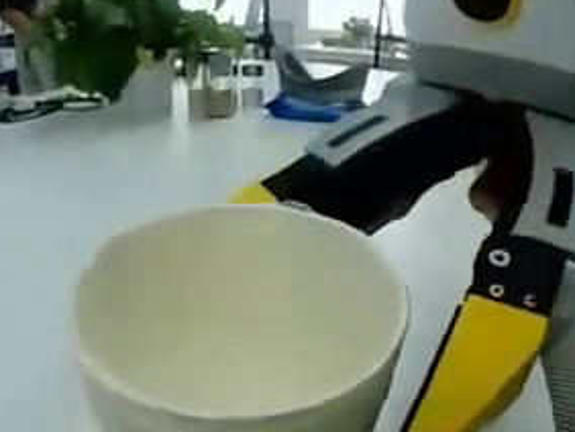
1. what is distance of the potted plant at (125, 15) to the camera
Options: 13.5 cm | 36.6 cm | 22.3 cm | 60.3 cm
60.3 cm
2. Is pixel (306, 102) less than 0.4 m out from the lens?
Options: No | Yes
No
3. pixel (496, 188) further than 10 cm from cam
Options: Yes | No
Yes
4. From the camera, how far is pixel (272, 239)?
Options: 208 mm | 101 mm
101 mm
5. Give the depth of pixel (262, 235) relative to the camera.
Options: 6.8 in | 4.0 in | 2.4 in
4.0 in
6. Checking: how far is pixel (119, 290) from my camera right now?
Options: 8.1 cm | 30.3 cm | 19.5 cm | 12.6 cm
8.1 cm
